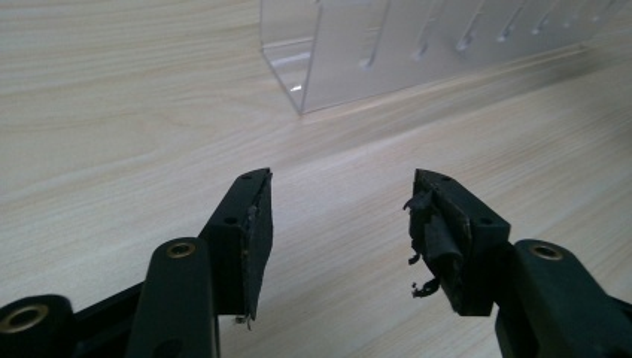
<question>At what distance from the camera does the rack at (388, 51) appear (m)? Number only.</question>
<answer>0.180</answer>
<question>Camera-to-spot at (122, 26) range (m)? Number only.</question>
<answer>0.210</answer>
<question>So which is further, the spot at (69, 112) or the spot at (540, 55)?</question>
<answer>spot at (540, 55)</answer>
<question>Estimate the camera's range to the spot at (122, 275). (Unit: m) Number only.</question>
<answer>0.129</answer>
<question>Is the spot at (605, 161) less than 0.4 metres away from where the picture was taken? (yes/no)</question>
<answer>Yes.</answer>
<question>Say the depth of the spot at (249, 199). (Unit: m) Number only.</question>
<answer>0.082</answer>
<question>Let me know the depth of the spot at (170, 106). (Unit: m) Number only.</question>
<answer>0.180</answer>
<question>distance from the rack at (388, 51) to the spot at (122, 26) (m)? Number only.</question>
<answer>0.172</answer>
